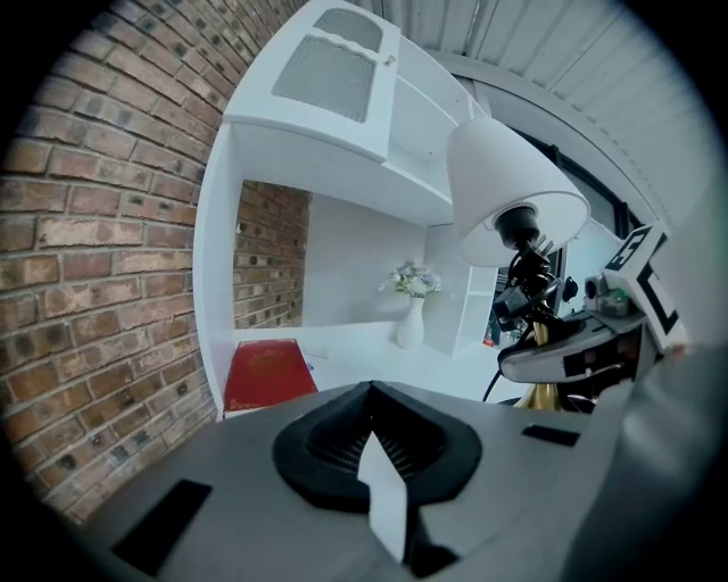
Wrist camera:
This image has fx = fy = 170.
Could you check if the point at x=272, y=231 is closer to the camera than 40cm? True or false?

False.

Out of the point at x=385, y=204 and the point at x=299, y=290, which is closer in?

The point at x=385, y=204.

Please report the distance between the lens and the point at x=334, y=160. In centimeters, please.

Around 29.4cm.

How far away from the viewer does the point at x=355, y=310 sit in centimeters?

Around 104.6cm.

